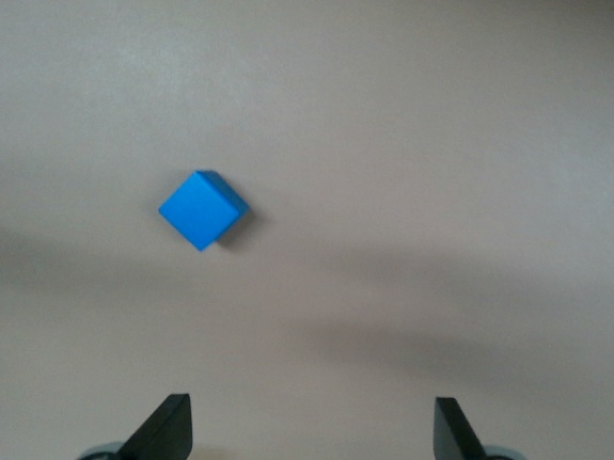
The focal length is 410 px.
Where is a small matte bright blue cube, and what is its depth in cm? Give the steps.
Position in the image: (205, 206)
Edge pixels: (181, 185), (226, 230)
Span in the image = sqrt((226 - 181)^2 + (230 - 185)^2) = 64 px
True span ≈ 5.1 cm
Depth = focal length * true span / span in the image = 410 * 5.1 / 64 = 32.7 cm
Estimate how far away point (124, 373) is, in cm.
42.6
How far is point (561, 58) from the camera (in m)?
0.38
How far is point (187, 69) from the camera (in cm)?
36.5
